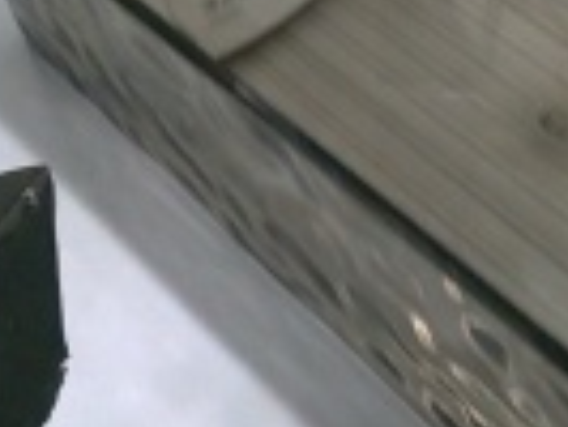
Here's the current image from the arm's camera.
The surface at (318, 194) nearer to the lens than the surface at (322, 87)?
yes
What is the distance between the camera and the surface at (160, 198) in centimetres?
23.0 cm
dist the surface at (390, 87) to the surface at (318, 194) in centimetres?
9.6 cm
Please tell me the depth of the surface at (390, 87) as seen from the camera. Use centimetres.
23.8 cm
